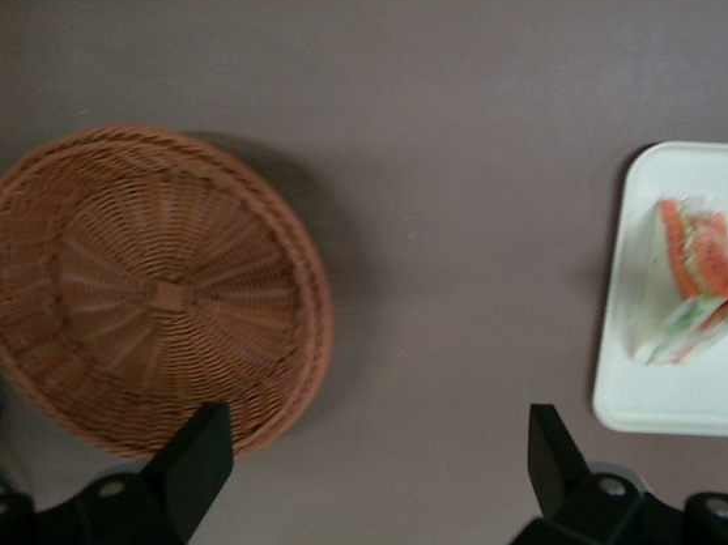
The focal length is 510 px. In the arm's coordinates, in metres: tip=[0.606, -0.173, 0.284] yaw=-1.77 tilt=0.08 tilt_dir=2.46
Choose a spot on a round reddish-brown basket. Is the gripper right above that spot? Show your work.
Round reddish-brown basket: at (145, 282)
Spot straight below the gripper: (418, 231)
Error right in the image ≈ -0.242 m
Error up in the image ≈ -0.043 m
Image right, in the arm's axes = (cos(yaw), sin(yaw)) = (cos(-1.77), sin(-1.77)) = (-0.198, -0.980)
Image up, in the arm's axes = (-sin(yaw), cos(yaw)) = (0.980, -0.198)
Move = error right × image right + error up × image up = -0.242 × (-0.198, -0.980) + (-0.043) × (0.980, -0.198) = (0.006, 0.246) m
Goal = tip + move = (0.606, -0.173) + (0.006, 0.246) = (0.612, 0.073) m
Distance to move = √(0.006² + 0.246²) = 0.246 m
Lined up (within 0.02 m)? 0.246 ≥ 0.02, so no
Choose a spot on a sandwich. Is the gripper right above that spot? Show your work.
Sandwich: at (693, 282)
Spot straight below the gripper: (418, 231)
Error right in the image ≈ 0.202 m
Error up in the image ≈ -0.024 m
Image right, in the arm's axes = (cos(yaw), sin(yaw)) = (cos(-1.77), sin(-1.77)) = (-0.198, -0.980)
Image up, in the arm's axes = (-sin(yaw), cos(yaw)) = (0.980, -0.198)
Move = error right × image right + error up × image up = 0.202 × (-0.198, -0.980) + (-0.024) × (0.980, -0.198) = (-0.064, -0.193) m
Goal = tip + move = (0.606, -0.173) + (-0.064, -0.193) = (0.542, -0.366) m
Distance to move = √((-0.064)² + (-0.193)²) = 0.203 m
Lined up (within 0.02 m)? 0.203 ≥ 0.02, so no
